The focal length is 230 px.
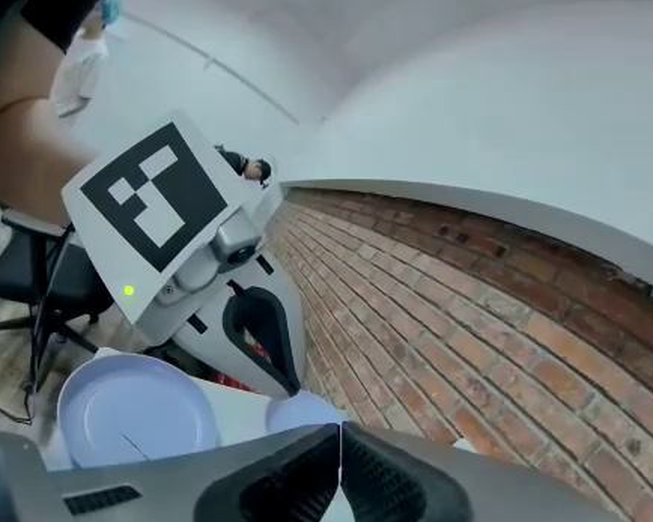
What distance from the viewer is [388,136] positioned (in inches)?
40.07

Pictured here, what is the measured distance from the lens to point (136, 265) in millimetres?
87

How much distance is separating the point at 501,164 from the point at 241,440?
32.88 inches

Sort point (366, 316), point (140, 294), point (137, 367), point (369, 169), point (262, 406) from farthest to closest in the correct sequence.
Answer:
point (369, 169) > point (366, 316) > point (262, 406) > point (137, 367) > point (140, 294)

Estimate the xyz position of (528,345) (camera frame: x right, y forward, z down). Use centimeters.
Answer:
(40.9, 33.8, 15.1)

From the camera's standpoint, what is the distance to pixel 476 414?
33.8cm

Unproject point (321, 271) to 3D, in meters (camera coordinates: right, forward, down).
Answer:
(-0.027, 1.143, 0.052)

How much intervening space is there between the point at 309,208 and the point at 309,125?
1.742 metres

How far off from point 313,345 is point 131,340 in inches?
54.08

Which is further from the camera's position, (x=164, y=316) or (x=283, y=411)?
(x=283, y=411)

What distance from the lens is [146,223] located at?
90mm

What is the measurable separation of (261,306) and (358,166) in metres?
1.056

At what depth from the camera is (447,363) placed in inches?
17.73

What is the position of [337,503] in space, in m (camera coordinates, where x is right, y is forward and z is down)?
(0.017, 0.301, 0.486)

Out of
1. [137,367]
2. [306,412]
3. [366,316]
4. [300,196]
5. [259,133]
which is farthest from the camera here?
[259,133]

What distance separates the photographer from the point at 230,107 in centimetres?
248.9

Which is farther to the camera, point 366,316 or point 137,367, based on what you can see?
point 366,316

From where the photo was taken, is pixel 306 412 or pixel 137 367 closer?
pixel 137 367

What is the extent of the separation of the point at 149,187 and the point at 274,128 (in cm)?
319.4

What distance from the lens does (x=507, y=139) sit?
0.468 metres

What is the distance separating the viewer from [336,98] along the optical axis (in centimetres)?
288.0

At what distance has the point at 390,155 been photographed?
0.899 m

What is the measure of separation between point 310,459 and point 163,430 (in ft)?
1.299
